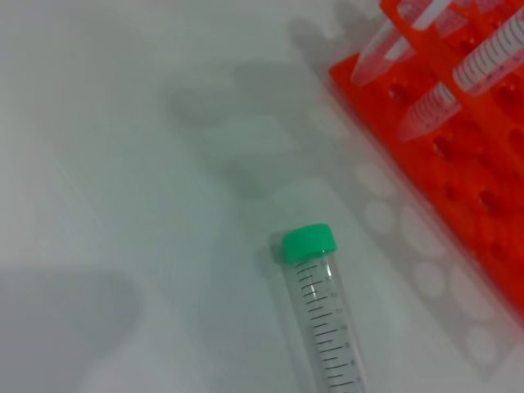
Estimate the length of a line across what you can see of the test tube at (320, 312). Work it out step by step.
Physical size ~ 2.0 cm
Edge pixels: (297, 317), (347, 307)
Size in the image = sqrt((347 - 297)**2 + (317 - 307)**2) = 51 px
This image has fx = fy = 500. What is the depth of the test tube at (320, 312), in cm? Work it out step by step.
Distance from the camera = focal length * physical size / size in the image = 500 * 2.0 / 51 = 19.6 cm
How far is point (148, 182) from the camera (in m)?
0.197
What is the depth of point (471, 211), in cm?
24.5
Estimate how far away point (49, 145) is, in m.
0.188
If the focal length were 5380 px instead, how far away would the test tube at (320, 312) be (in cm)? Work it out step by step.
Distance from the camera = focal length * physical size / size in the image = 5380 * 2.0 / 51 = 211.0 cm
